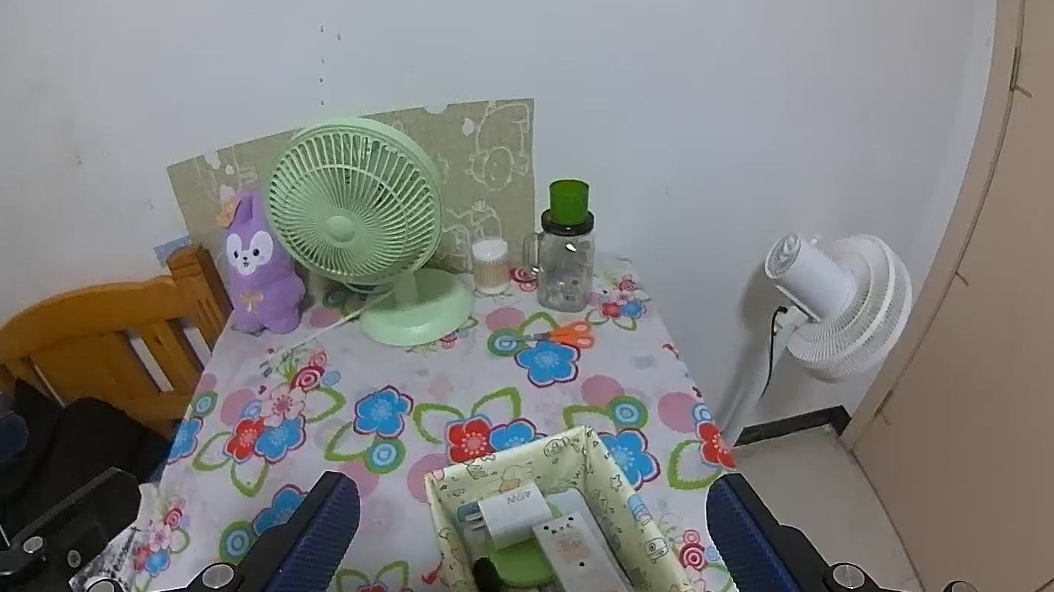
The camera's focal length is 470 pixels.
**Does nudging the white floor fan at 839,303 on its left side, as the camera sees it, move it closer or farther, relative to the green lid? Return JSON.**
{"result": "farther"}

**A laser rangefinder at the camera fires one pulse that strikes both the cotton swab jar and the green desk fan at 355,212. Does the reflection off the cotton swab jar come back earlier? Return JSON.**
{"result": "no"}

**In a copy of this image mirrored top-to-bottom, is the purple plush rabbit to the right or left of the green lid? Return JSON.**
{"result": "left"}

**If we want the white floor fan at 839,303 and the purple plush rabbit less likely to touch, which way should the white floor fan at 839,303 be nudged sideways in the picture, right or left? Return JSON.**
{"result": "right"}

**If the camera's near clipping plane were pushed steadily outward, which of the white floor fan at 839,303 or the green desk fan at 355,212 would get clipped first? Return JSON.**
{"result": "the green desk fan"}

